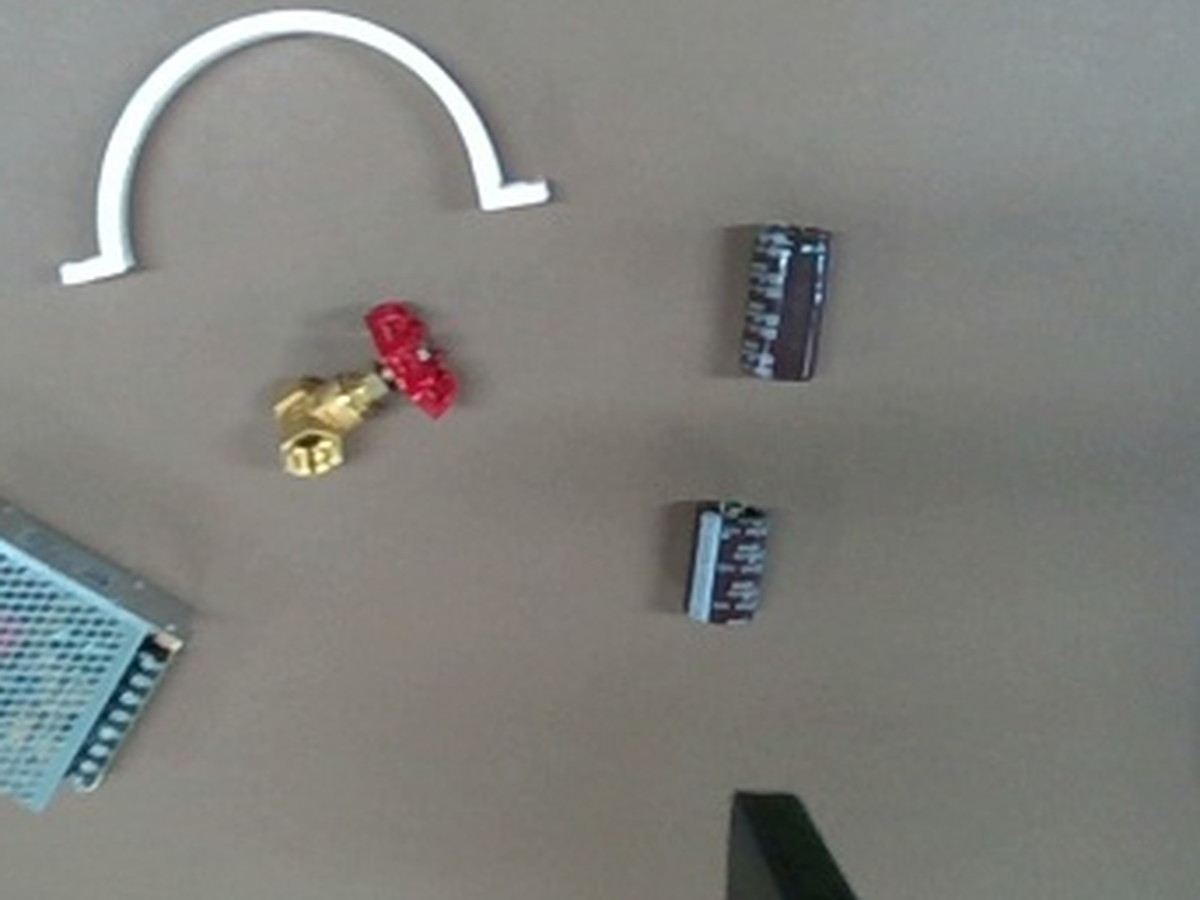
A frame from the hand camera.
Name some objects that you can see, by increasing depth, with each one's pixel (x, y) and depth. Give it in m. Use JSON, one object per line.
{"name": "black capacitor", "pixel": [788, 271], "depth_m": 0.540}
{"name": "brass valve", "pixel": [316, 418], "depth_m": 0.551}
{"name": "black capacitor", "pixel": [729, 558], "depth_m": 0.561}

